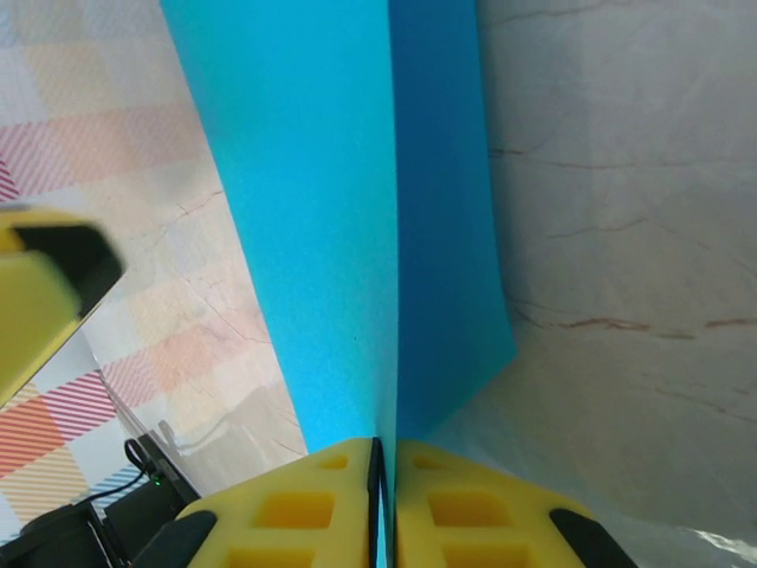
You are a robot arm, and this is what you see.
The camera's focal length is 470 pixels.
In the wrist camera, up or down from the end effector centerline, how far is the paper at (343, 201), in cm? up: 4.6
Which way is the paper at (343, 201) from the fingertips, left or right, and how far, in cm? left: 0.8
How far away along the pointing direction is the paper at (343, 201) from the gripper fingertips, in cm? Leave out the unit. 2.5
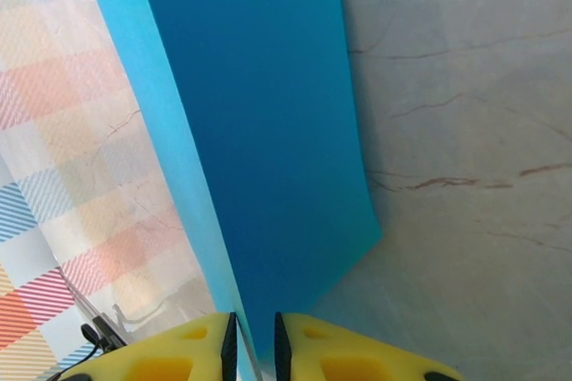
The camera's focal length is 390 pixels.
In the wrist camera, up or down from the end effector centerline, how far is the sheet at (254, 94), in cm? up: 5.8
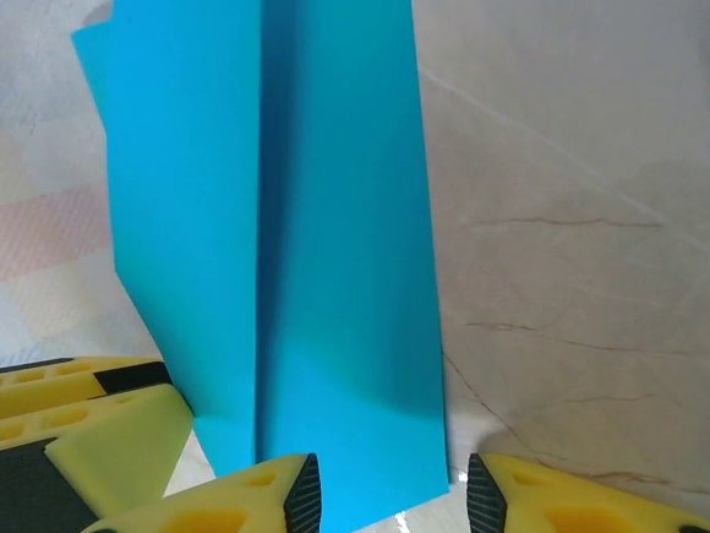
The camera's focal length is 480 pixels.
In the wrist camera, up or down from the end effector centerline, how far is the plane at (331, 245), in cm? up: 4.1
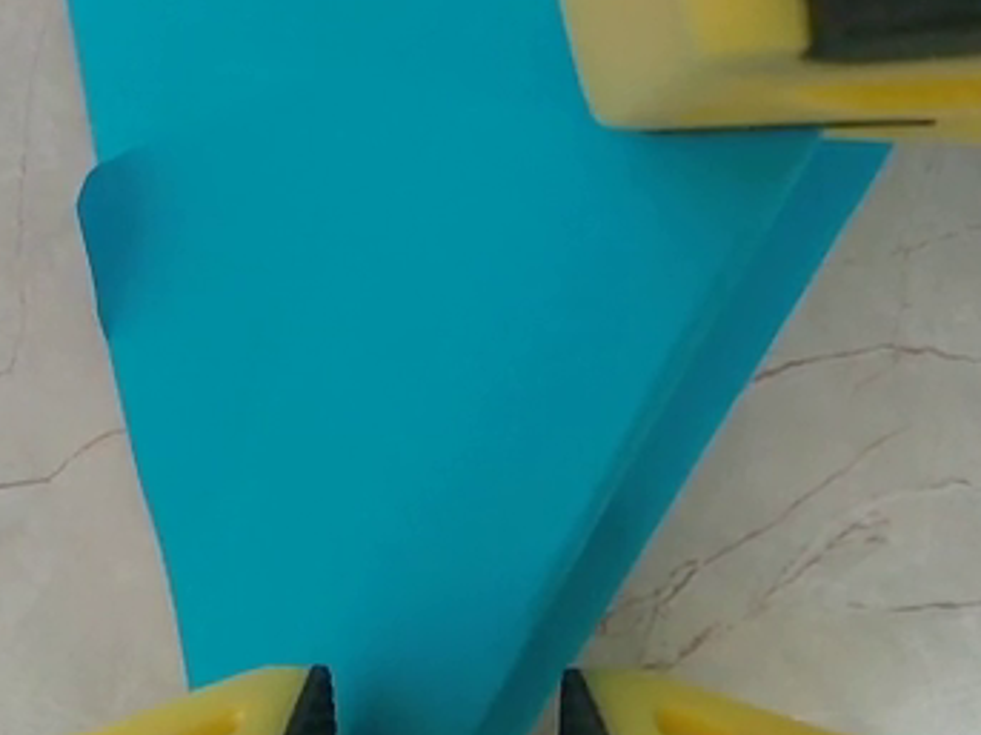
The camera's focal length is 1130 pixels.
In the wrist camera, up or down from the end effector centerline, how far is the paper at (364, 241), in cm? up: 3.2
